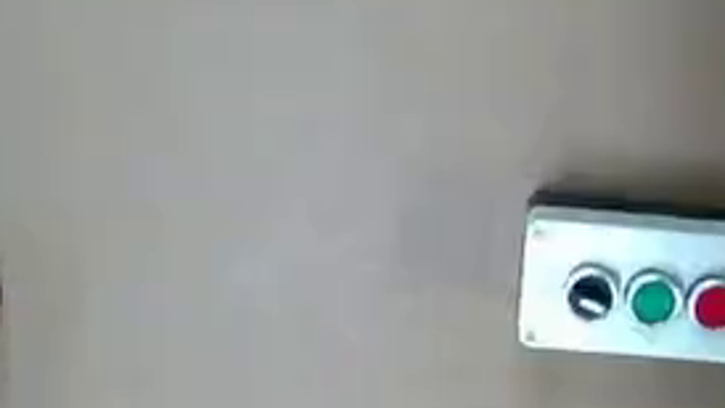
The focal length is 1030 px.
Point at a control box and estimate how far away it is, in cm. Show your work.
Location: (617, 282)
Endpoints: (677, 357), (689, 215)
Span in pixels = √((689 - 677)² + (357 - 215)²) = 143 px
Actual span ≈ 7.7 cm
Distance from the camera = focal length · actual span / span in pixels = 1030 · 7.7 / 143 = 55.5 cm
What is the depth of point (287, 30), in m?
0.58
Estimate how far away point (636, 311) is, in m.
0.54
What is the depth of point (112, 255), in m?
0.62
